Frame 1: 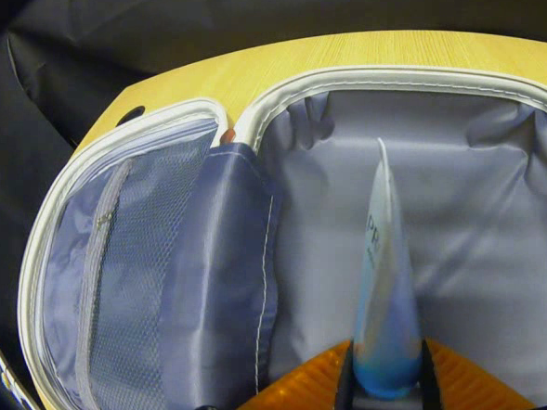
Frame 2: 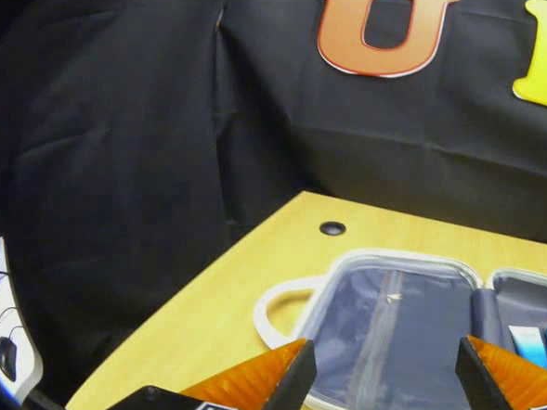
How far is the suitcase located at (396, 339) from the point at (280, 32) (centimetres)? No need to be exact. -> 69 centimetres
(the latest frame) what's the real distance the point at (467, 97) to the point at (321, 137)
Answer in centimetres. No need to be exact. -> 32 centimetres
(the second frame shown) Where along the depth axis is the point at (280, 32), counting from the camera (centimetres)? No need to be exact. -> 57 centimetres
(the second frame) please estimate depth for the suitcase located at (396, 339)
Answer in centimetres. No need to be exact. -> 26 centimetres
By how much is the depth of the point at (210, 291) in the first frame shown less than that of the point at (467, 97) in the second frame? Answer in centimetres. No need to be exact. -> 32 centimetres
